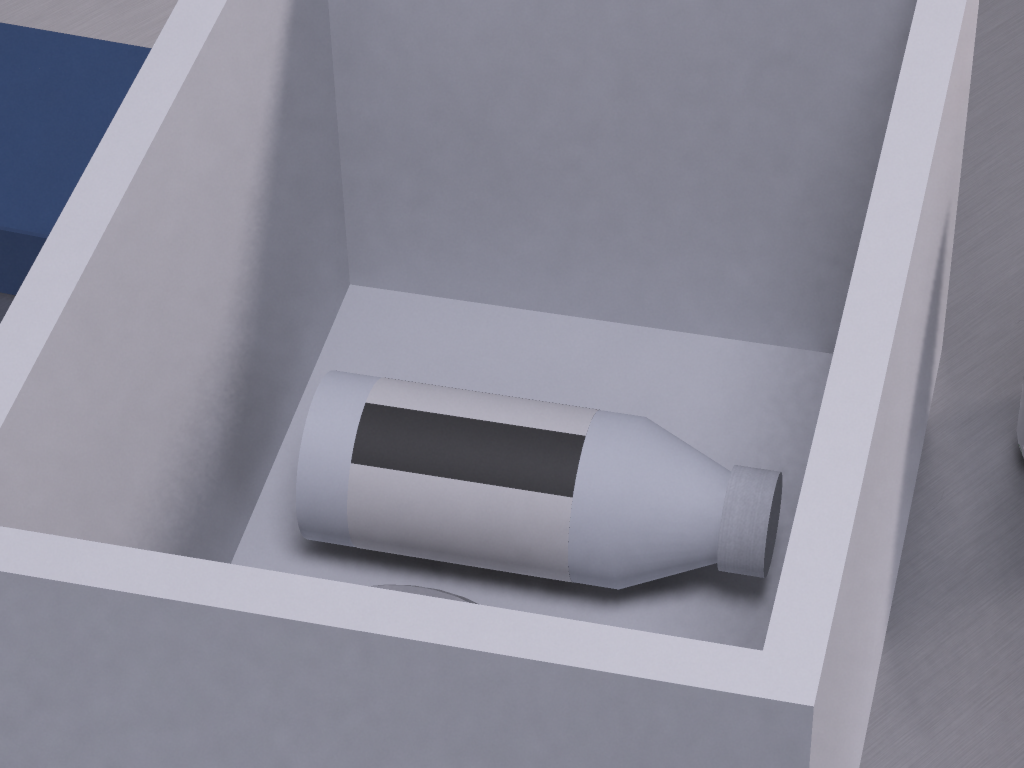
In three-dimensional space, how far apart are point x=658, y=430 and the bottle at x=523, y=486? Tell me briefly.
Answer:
0.042 meters or so.
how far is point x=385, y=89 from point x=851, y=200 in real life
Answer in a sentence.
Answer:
It's about 0.143 meters.
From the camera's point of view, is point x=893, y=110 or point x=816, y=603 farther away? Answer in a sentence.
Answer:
Point x=893, y=110 is farther.
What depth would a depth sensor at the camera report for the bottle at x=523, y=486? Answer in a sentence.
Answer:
I'd estimate 0.805 meters.
